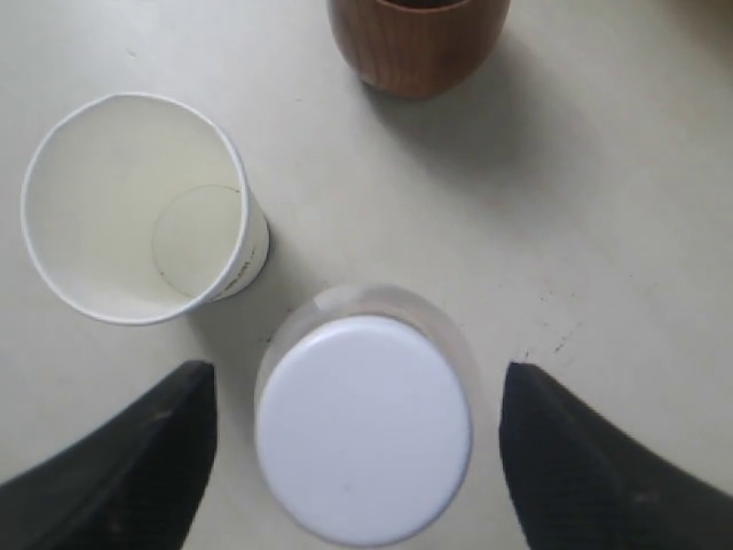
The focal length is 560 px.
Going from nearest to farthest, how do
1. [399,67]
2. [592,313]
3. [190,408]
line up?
1. [190,408]
2. [399,67]
3. [592,313]

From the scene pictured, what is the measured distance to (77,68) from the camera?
0.278 m

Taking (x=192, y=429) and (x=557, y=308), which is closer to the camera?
(x=192, y=429)

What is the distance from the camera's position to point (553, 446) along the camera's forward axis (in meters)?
0.093

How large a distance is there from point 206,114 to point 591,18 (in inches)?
7.50

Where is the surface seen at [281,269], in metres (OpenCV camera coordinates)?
(-0.039, 0.009, 0.262)

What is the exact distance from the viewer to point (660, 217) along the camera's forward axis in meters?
0.259

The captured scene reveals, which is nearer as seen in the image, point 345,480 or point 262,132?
point 345,480

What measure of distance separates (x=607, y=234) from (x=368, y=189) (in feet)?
0.365

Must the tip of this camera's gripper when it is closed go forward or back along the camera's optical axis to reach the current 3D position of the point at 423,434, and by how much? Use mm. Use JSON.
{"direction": "back", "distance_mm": 19}

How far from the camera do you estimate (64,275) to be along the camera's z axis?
185 mm

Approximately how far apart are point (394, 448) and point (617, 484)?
39 millimetres

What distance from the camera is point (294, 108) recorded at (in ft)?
0.894

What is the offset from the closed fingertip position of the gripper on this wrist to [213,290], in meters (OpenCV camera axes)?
(-0.048, -0.019, 0.062)

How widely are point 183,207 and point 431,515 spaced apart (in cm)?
19.9

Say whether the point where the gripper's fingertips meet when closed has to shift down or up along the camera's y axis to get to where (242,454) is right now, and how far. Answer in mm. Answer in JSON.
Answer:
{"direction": "down", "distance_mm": 57}

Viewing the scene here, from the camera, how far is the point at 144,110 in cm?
18.9

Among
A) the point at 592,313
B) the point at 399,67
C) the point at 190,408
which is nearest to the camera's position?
the point at 190,408

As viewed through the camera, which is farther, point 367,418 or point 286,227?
point 286,227

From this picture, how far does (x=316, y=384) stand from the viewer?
0.340ft

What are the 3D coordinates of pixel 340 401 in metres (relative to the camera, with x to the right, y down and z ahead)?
(-0.004, 0.027, 0.103)

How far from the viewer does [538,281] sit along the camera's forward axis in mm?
256

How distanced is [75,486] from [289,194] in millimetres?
203

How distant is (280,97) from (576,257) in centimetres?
15.8

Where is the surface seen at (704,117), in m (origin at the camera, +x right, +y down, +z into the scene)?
(0.158, -0.062, 0.265)

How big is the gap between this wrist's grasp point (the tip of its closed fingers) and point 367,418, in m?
0.018

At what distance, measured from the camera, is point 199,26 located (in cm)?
27.9
